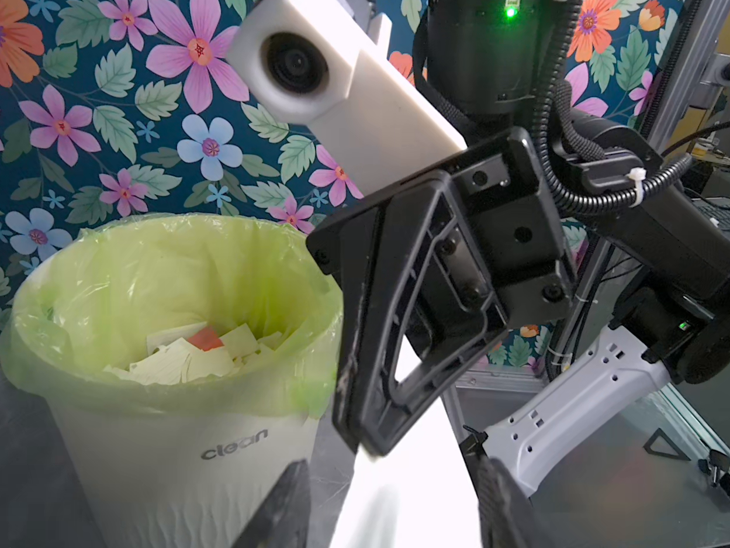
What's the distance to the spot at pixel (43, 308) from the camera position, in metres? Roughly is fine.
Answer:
Estimated at 0.35 m.
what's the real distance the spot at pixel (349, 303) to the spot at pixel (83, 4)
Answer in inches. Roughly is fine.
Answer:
Around 23 in.
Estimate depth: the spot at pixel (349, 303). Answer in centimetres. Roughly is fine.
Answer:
13 cm or so.
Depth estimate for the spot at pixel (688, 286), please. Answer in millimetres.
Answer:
298 mm.
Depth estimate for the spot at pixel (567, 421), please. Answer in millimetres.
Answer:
Estimated at 378 mm.
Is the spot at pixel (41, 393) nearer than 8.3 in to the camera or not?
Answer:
Nope
